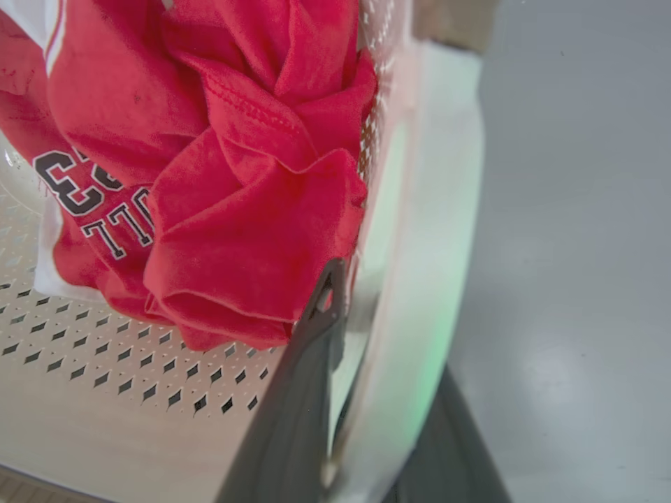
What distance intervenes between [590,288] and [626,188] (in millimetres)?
65

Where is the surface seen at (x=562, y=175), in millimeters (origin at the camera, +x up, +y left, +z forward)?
(43, -129, 186)

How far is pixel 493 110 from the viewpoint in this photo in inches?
7.00

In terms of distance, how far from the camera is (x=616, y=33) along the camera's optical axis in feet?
0.490

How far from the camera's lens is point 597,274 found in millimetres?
202

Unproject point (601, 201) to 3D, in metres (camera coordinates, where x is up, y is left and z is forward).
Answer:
(0.029, -0.153, 0.186)

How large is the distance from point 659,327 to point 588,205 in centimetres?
10.2

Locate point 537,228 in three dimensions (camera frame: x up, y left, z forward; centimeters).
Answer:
(1.4, -12.2, 20.0)

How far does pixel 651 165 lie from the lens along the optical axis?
0.173 metres

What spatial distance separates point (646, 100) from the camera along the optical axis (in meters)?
0.160

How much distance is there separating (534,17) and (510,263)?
0.445ft

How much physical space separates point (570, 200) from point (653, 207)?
4.7cm

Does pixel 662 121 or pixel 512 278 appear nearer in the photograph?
pixel 662 121

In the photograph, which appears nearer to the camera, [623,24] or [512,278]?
[623,24]

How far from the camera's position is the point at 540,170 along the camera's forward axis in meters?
0.187

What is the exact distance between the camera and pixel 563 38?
0.508ft

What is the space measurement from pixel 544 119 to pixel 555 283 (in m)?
0.103

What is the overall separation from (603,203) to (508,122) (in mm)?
75

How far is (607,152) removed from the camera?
175mm

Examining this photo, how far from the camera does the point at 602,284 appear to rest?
8.03 inches
